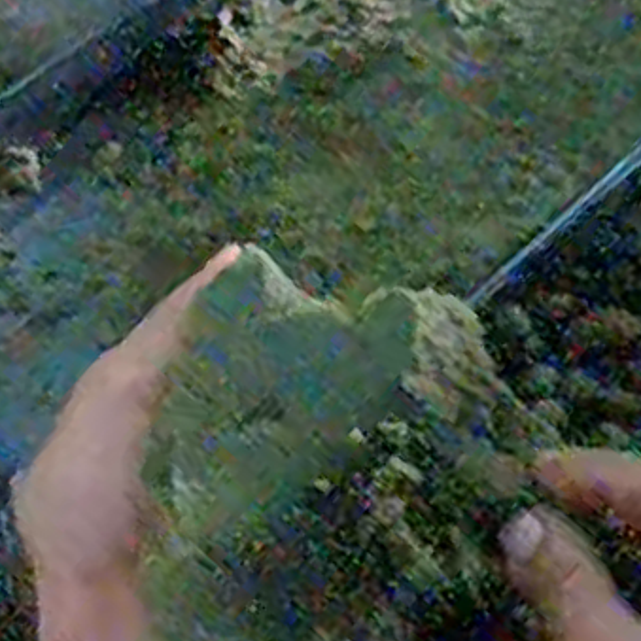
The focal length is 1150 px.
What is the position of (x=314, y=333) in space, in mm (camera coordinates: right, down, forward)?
(-2, 4, 330)

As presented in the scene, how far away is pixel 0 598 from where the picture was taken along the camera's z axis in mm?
331

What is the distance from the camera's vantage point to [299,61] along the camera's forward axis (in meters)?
0.975

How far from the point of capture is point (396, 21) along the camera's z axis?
1.011m

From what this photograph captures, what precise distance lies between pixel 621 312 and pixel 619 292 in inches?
0.73

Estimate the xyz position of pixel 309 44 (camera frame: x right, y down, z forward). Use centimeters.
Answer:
(-1.0, -23.9, 98.6)

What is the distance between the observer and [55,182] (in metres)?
0.912

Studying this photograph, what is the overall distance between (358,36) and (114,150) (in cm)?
24.0

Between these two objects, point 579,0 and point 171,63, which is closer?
point 171,63

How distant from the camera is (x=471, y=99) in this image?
3.208 feet

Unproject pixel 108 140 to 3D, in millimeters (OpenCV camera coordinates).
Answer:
(-173, -147, 923)

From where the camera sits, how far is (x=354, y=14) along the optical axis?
101.3cm

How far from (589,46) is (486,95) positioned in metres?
0.110

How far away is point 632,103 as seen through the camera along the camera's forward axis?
38.92 inches

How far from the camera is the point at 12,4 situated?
1.086 metres

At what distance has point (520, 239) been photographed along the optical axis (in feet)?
2.923

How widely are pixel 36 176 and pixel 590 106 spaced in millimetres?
467

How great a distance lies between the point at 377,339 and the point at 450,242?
559 mm

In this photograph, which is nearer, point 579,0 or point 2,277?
point 2,277

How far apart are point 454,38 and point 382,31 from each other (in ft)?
0.207
